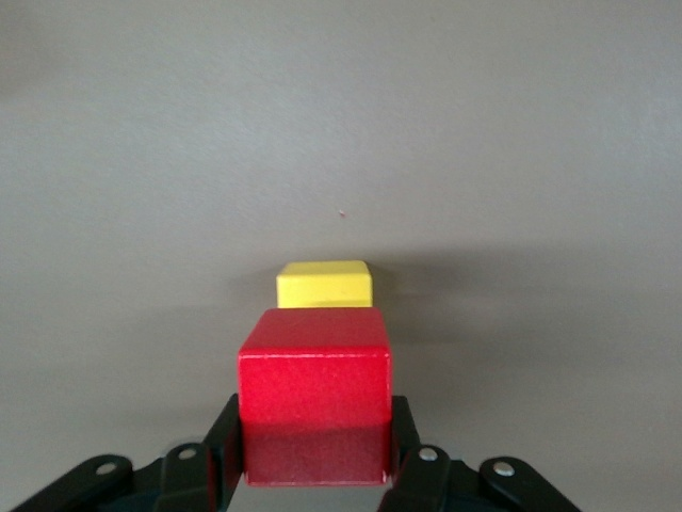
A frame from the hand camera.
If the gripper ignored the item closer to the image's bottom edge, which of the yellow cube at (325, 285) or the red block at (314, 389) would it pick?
the yellow cube
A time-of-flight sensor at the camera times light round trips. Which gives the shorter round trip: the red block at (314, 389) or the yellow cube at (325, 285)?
the red block
